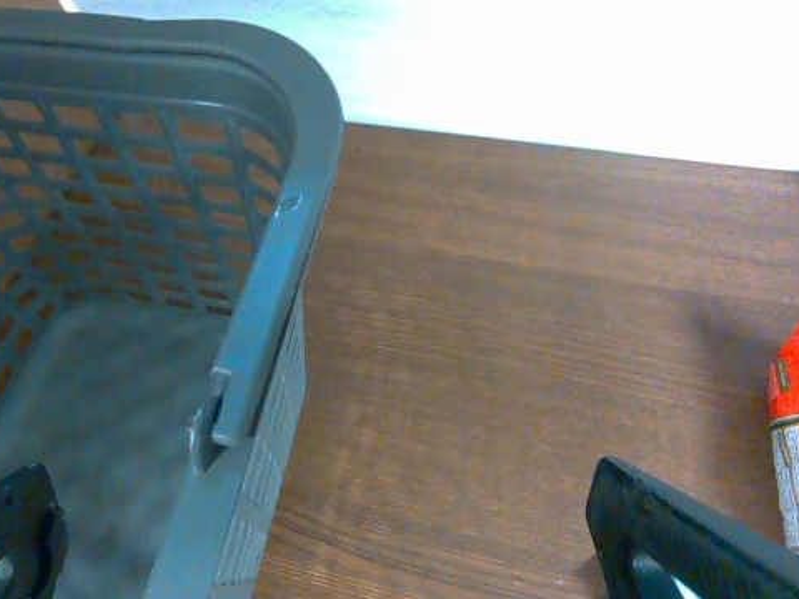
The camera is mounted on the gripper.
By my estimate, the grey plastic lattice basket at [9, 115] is 0.299m from the camera.
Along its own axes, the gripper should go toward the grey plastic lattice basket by 0.177m to the left and 0.033m up.
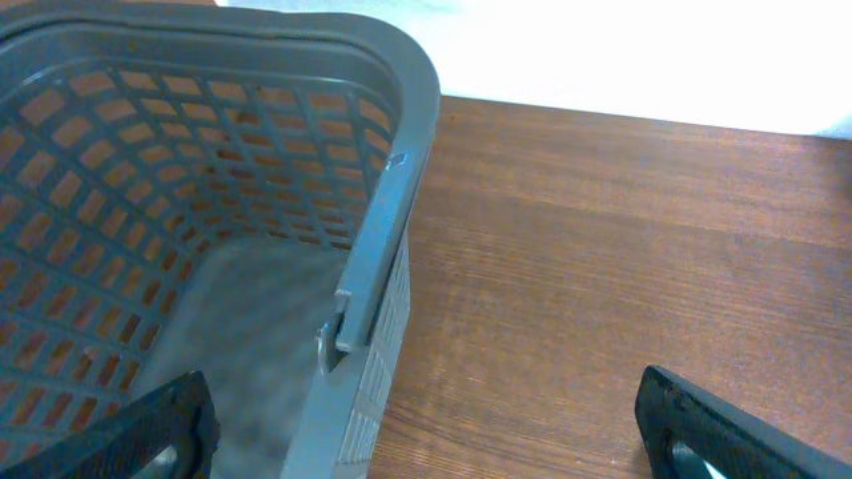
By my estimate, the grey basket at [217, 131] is 0.348m from the camera.
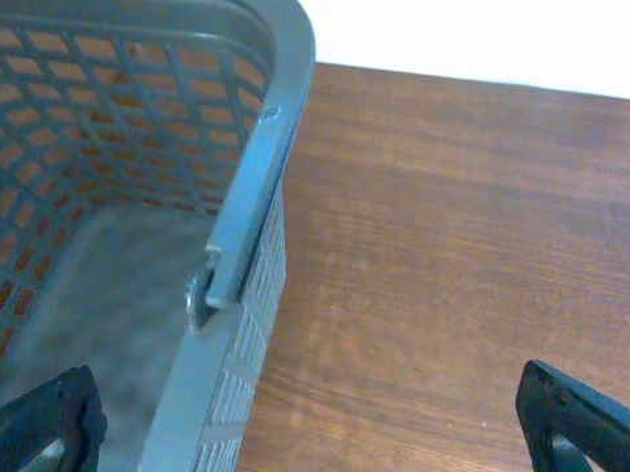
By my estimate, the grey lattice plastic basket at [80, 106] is 0.340m from the camera.
